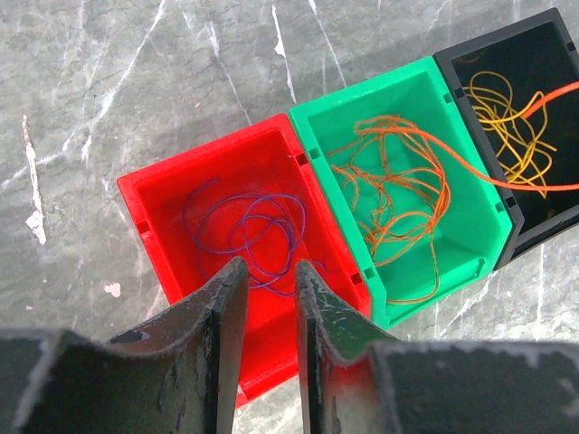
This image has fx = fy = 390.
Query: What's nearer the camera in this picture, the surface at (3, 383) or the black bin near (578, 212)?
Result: The surface at (3, 383), I think.
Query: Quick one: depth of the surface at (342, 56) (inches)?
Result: Somewhere near 14.3 in.
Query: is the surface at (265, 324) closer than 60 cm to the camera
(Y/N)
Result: Y
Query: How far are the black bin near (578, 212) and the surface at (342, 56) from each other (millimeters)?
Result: 254 mm or so.
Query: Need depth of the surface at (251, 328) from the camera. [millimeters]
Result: Close to 322 mm.
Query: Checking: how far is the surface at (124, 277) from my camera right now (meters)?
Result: That's 0.312 m.
